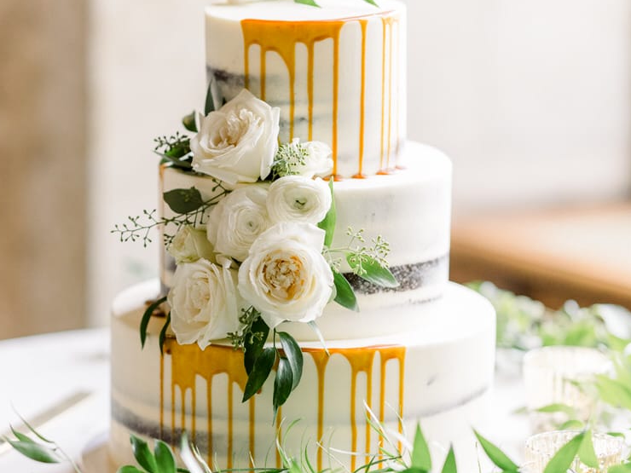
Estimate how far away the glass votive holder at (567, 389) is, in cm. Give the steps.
Edge pixels: (522, 367), (611, 367)
Physical size ≈ 10.0 cm
Apparent size = 611 - 522 = 89 px
Focal length ≈ 1470 px
Distance from the camera = focal length * physical size / apparent size = 1470 * 10.0 / 89 = 165.2 cm
